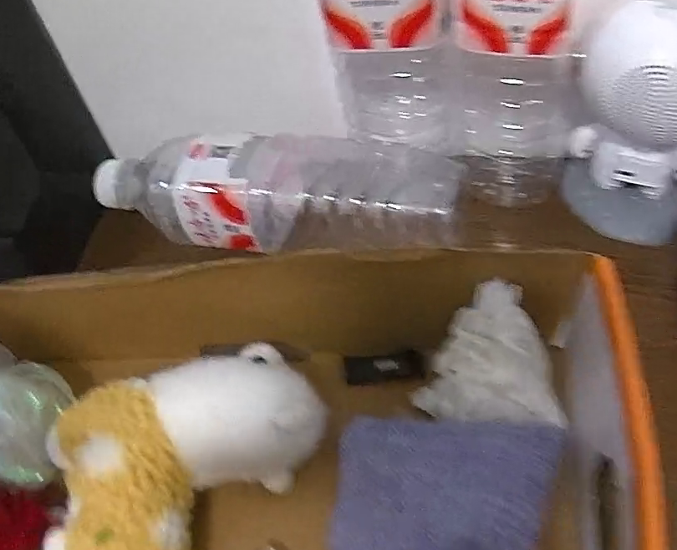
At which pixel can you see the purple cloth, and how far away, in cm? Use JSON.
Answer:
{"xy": [432, 516], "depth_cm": 20.9}

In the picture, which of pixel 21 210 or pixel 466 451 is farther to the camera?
pixel 21 210

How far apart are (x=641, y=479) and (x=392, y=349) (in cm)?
14.6

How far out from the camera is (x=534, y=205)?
1.204 ft

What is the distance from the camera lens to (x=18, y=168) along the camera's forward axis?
33.2cm

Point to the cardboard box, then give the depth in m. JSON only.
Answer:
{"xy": [624, 357], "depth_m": 0.210}

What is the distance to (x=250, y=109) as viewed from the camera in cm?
40.2

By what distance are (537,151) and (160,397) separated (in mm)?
247

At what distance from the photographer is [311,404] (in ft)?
0.86

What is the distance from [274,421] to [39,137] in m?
0.24

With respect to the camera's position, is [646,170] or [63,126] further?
[63,126]

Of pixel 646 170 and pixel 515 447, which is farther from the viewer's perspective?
pixel 646 170

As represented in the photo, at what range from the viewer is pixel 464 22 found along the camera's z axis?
282mm

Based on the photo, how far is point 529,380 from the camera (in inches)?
10.02

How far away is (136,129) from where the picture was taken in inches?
16.55

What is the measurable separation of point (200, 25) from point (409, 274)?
0.21m

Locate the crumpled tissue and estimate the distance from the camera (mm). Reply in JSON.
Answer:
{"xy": [489, 357], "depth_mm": 257}

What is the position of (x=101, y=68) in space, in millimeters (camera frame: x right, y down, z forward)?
(-151, -144, 378)

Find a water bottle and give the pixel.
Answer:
[281,194]

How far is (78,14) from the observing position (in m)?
0.35

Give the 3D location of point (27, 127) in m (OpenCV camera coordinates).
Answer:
(-0.186, -0.100, 0.343)
